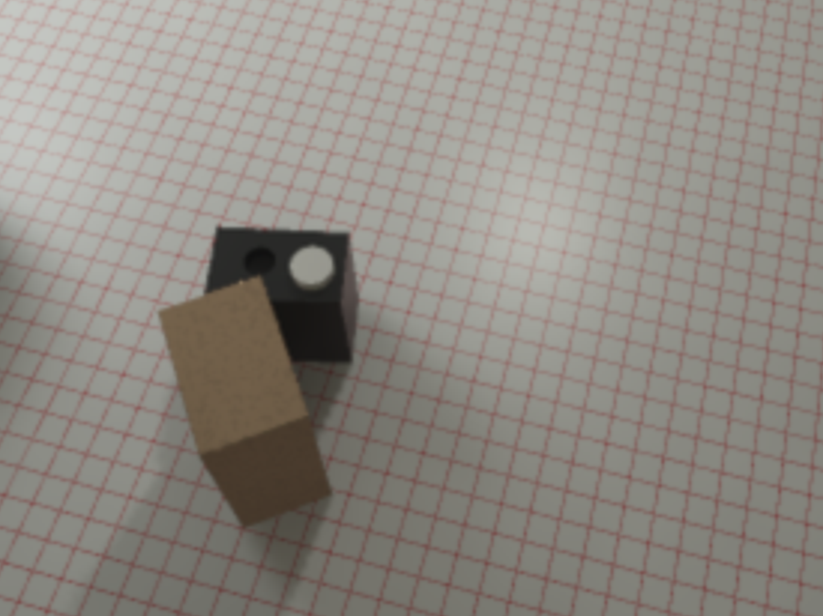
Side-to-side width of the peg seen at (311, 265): 2 centimeters
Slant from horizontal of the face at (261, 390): 0°
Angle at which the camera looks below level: 64°
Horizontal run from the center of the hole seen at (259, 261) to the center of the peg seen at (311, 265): 3 centimeters
